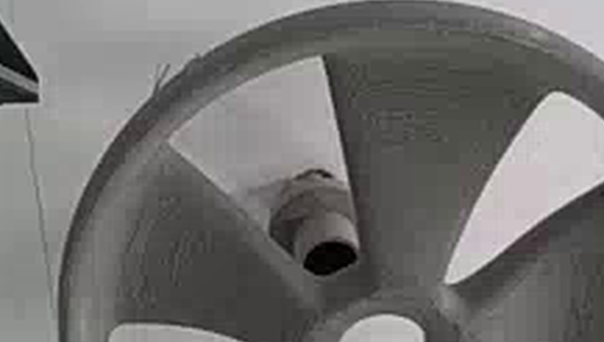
Of the grey peg at <315, 226> and the wheel at <427, 107>, the one sitting further away is the grey peg.
Out of the surface at <45, 326> and the surface at <544, 332>, closest to the camera is the surface at <544, 332>.
The surface at <407, 98> lies at roughly 232 millimetres from the camera.
The surface at <374, 321> sits 467 millimetres from the camera.
From the lens, the surface at <221, 165> is about 426 millimetres away.
